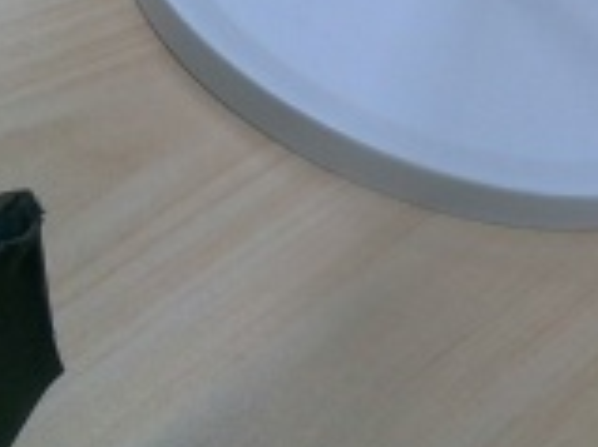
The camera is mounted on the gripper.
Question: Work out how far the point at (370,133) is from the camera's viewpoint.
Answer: 185 mm

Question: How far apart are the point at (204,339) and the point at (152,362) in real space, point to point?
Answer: 11 mm

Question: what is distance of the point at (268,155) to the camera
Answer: 190 mm

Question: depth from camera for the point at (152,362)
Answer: 155 mm

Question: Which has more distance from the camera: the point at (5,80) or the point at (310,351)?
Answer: the point at (5,80)

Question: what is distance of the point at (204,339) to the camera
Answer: 160 mm

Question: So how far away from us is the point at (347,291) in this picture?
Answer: 172 mm

